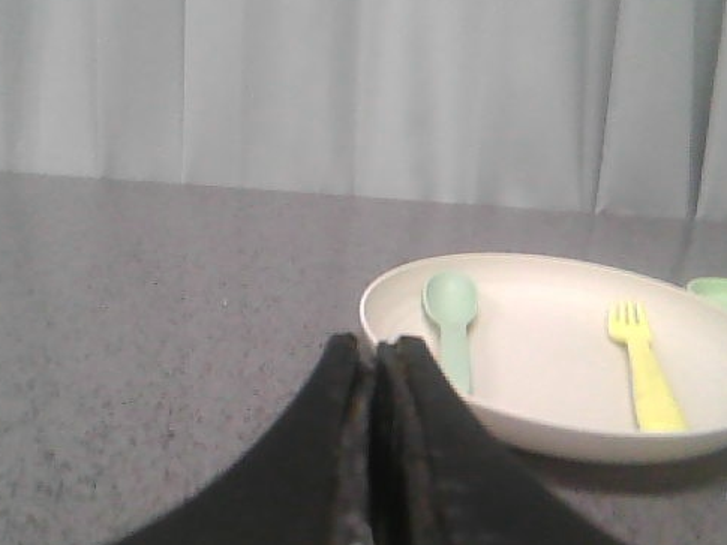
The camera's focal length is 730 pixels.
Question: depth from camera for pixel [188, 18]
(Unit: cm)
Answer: 73.5 centimetres

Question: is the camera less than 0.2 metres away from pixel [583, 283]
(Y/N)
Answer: N

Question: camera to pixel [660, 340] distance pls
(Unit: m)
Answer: 0.452 metres

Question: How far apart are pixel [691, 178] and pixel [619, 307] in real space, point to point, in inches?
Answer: 14.2 inches

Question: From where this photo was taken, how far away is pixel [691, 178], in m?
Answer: 0.769 metres

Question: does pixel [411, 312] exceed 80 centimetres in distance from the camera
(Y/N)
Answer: N

